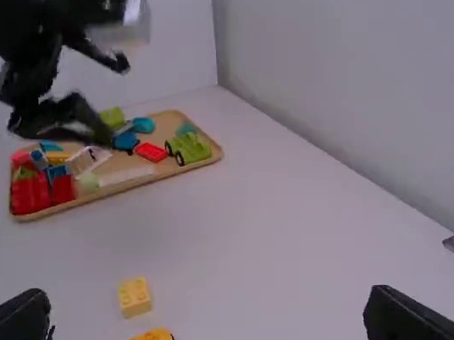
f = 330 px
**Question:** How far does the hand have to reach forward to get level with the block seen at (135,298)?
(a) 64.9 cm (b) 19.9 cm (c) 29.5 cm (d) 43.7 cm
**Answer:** b

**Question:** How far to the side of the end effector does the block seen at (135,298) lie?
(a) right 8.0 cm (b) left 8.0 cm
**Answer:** b

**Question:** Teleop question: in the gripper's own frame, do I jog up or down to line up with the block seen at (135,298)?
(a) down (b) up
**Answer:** a

